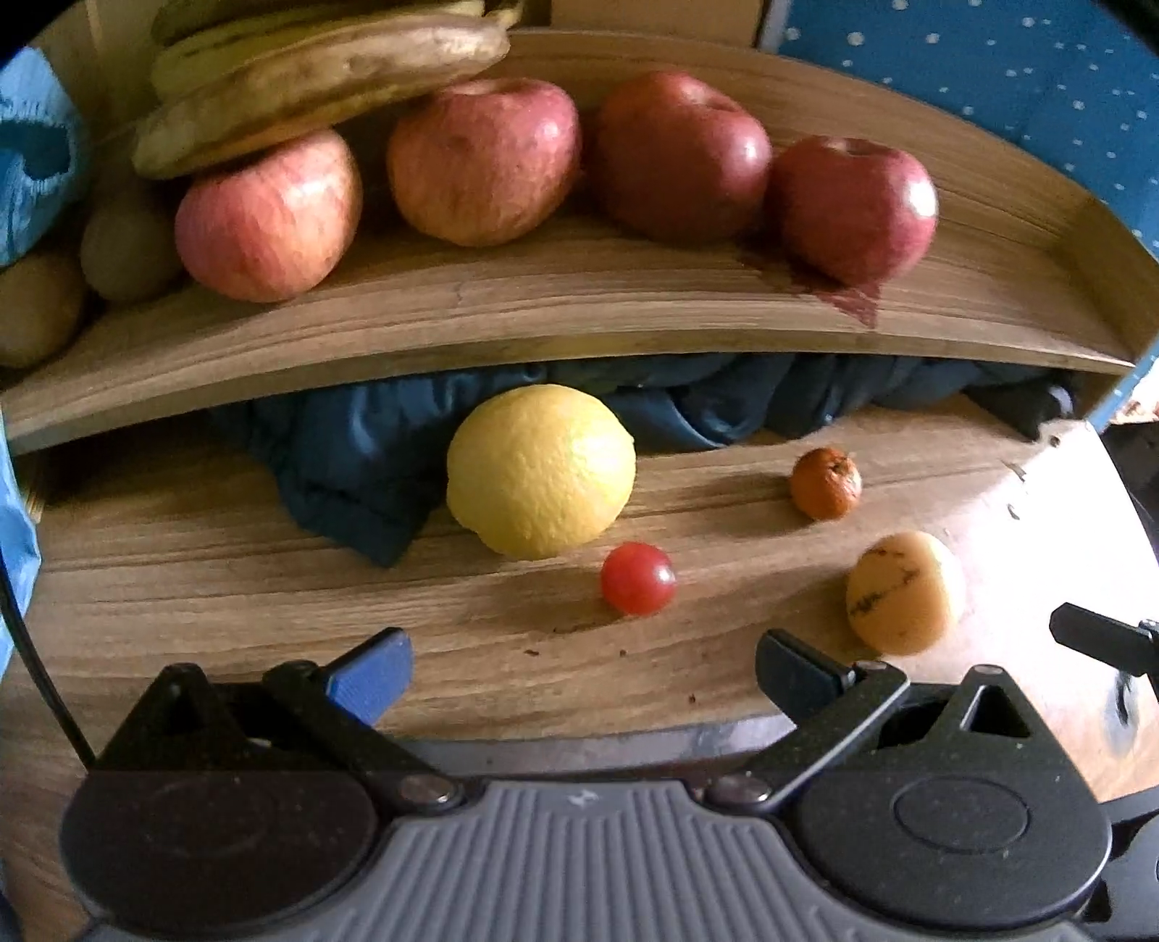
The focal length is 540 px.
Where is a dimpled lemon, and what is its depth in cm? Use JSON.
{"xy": [541, 466], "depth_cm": 15.6}
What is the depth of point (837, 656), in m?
0.180
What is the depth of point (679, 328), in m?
0.162
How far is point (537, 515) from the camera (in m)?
0.159
